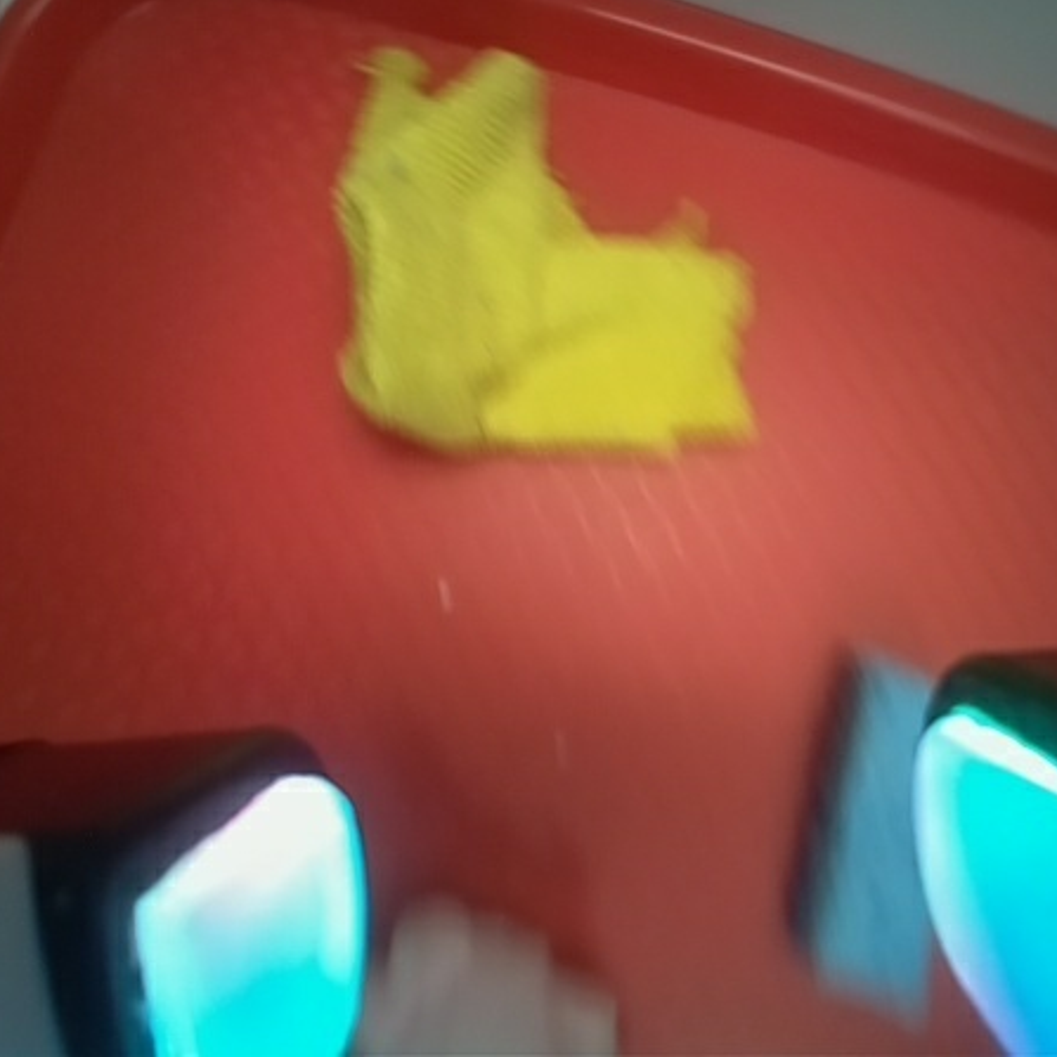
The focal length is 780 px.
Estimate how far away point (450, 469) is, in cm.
16.6
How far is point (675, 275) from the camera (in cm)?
17.3
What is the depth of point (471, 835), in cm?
15.8
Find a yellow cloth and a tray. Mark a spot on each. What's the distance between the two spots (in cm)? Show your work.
Yellow cloth: at (578, 318), depth ≈ 17.0 cm
Tray: at (526, 606), depth ≈ 16.4 cm
Offset across the image ≈ 6.3 cm
Depth offset = 17.0 - 16.4 = 0.6 cm
Total distance = √(offset across the image² + depth offset²) = √(6.3² + 0.6²) = 6.3 cm
